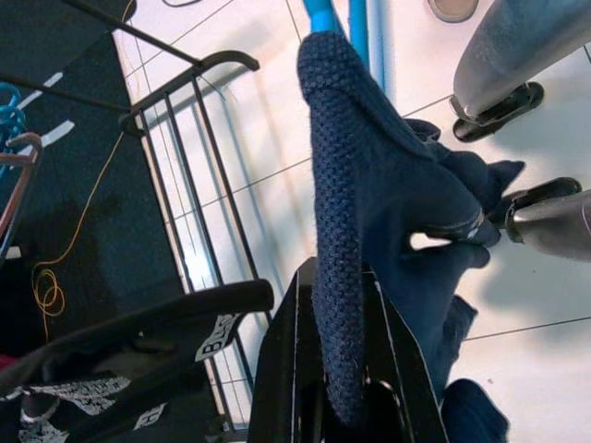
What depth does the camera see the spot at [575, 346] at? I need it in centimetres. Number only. 69.6
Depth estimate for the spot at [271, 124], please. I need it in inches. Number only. 36.5
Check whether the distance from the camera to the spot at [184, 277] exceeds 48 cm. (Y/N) Y
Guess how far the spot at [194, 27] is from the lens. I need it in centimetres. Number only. 103.8
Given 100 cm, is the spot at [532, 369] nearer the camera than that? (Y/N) Y
